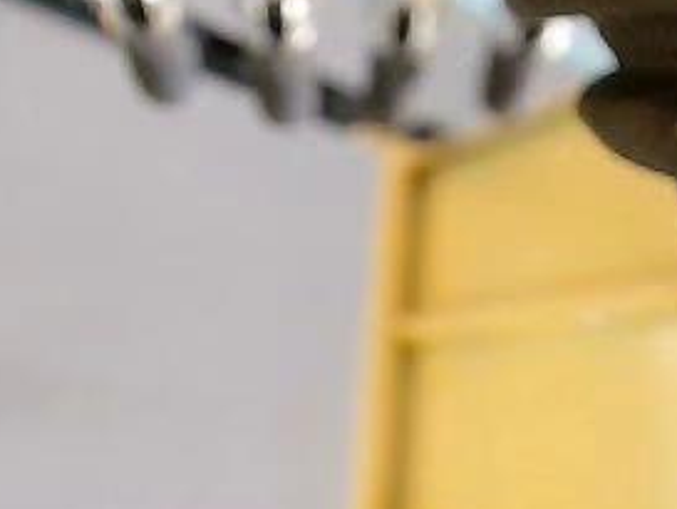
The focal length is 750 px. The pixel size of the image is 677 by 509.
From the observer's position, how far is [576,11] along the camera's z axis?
0.07 meters

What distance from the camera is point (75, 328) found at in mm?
851

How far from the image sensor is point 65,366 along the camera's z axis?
2.749ft

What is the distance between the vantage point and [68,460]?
2.701 feet

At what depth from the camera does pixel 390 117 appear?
0.522 ft

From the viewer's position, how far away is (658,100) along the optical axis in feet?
0.25

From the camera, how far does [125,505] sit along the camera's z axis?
855 mm

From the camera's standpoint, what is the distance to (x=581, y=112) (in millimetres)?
85
